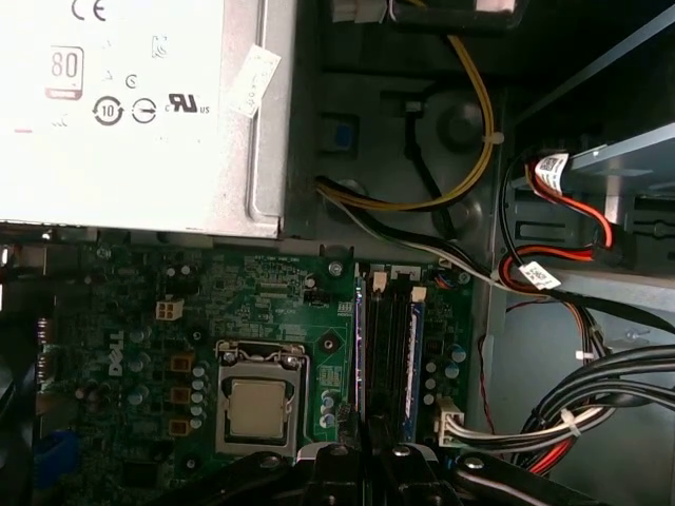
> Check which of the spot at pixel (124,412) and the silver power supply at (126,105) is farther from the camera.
In this photo, of the spot at pixel (124,412) and the silver power supply at (126,105), the more distant one is the spot at pixel (124,412).
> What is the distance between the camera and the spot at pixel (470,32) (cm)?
Measured from the camera, the spot at pixel (470,32) is 9.9 cm away.
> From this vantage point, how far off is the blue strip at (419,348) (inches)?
The z-distance from the camera to the blue strip at (419,348) is 8.7 in.
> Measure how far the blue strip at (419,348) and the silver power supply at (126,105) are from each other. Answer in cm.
The silver power supply at (126,105) lies at a distance from the blue strip at (419,348) of about 17.6 cm.
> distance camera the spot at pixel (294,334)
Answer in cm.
Measured from the camera, the spot at pixel (294,334) is 23.8 cm away.
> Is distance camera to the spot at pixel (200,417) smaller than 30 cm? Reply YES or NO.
YES
